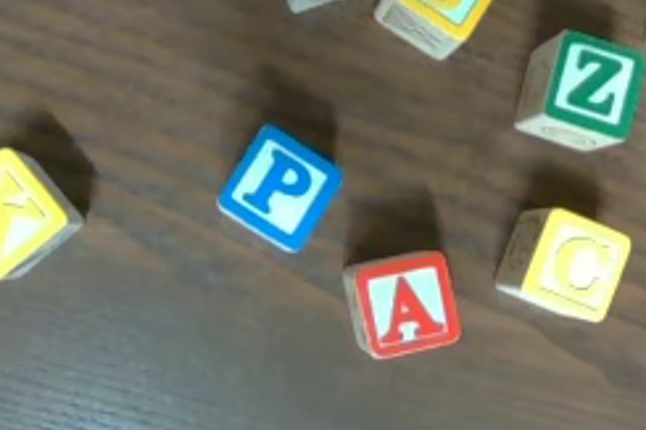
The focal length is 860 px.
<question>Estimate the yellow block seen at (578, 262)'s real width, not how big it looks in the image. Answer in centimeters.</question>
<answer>2.9</answer>
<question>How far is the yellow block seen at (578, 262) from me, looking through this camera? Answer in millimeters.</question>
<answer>277</answer>
